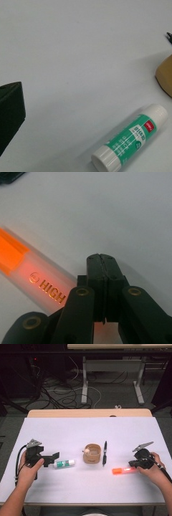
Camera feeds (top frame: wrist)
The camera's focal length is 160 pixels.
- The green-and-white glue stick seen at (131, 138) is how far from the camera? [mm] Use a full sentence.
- The z-distance from the camera to the green-and-white glue stick seen at (131, 138) is 147 millimeters.
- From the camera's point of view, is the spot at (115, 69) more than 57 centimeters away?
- Nope
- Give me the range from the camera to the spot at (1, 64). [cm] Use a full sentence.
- Along the camera's viewing axis, the spot at (1, 64) is 19.8 centimeters out.
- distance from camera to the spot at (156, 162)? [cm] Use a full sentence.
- The depth of the spot at (156, 162) is 16.2 centimeters.
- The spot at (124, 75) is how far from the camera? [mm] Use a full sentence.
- The spot at (124, 75) sits 227 millimeters from the camera.
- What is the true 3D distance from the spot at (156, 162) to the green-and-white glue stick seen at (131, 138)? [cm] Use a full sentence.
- The actual distance between the spot at (156, 162) and the green-and-white glue stick seen at (131, 138) is close to 4.7 centimeters.
